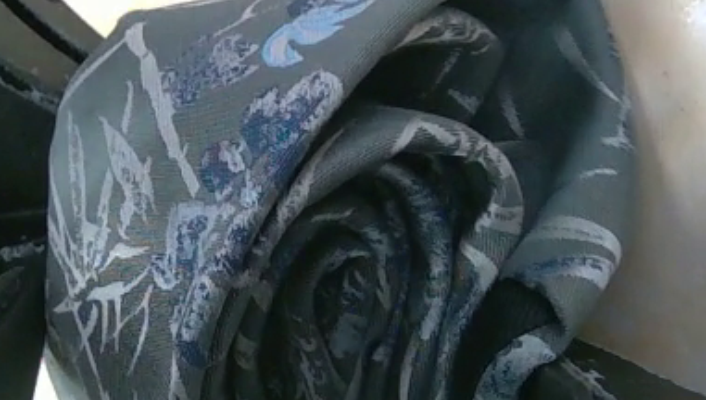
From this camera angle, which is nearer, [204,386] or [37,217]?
[204,386]

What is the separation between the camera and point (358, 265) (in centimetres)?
11.9

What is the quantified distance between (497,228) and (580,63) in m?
0.031

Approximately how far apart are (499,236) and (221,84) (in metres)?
0.044

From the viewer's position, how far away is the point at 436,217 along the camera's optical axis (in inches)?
4.57

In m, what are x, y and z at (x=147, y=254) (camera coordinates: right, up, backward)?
(-0.029, -0.008, -0.109)

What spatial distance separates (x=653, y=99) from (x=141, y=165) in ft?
0.251

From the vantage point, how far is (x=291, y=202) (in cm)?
10.3

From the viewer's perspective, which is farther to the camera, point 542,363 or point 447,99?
point 447,99

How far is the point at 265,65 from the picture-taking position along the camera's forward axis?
10.4cm

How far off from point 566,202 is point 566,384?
31 mm

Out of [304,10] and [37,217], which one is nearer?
[304,10]

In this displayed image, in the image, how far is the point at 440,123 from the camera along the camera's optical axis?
111 millimetres

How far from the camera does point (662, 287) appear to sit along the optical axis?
12.6cm

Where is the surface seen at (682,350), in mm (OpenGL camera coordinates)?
(48, -22, -124)

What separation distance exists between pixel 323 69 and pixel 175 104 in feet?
0.075

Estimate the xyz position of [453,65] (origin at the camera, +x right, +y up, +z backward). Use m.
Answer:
(0.015, 0.020, -0.122)

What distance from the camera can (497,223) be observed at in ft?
0.378

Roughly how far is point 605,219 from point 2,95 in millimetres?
95

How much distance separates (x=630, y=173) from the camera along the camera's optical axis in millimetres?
121

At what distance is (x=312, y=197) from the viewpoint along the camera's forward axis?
0.105 meters
